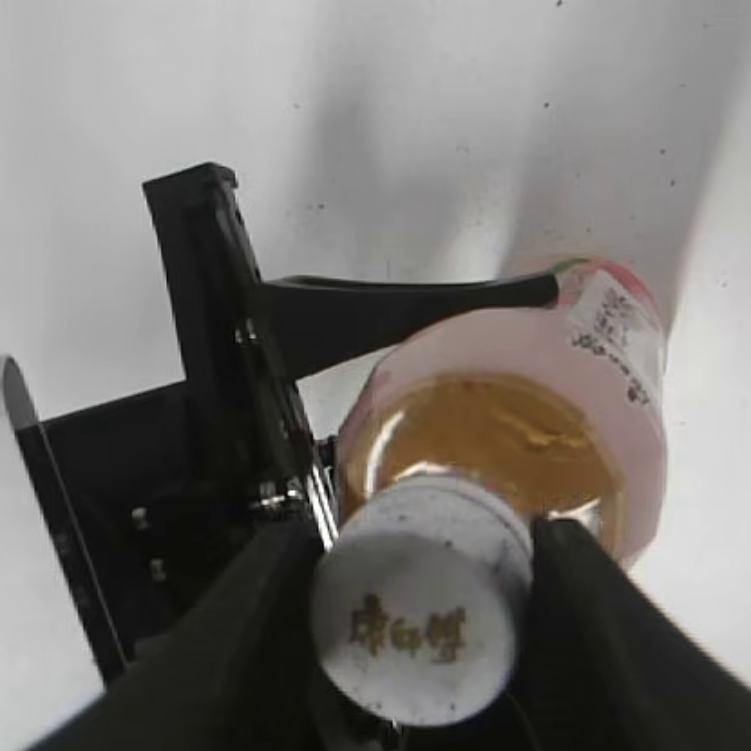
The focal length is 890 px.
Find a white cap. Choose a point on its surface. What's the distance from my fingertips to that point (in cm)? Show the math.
Where the fingertips would meet: pixel (422, 587), depth ≈ 12.1 cm
White cap: pixel (418, 625), depth ≈ 10.7 cm
Forward = object depth − fingertip depth = 10.7 − 12.1 = -1.4 cm
Right of the fingertips ≈ 0.0 cm
Down from the fingertips ≈ 0.1 cm
Distance = √(forward² + right² + down²) = √((-1.4)² + 0.0² + 0.1²) = 1.4 cm
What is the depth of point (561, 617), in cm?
9.7
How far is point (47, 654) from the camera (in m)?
0.14
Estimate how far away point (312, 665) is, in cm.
11.4
